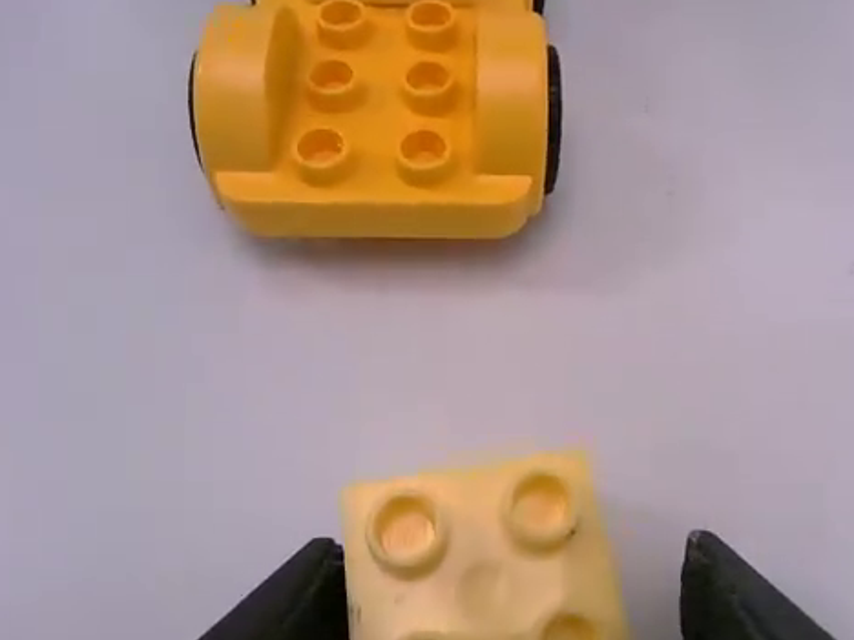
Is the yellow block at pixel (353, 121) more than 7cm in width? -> Nope
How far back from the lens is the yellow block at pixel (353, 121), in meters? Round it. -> Roughly 0.12m.
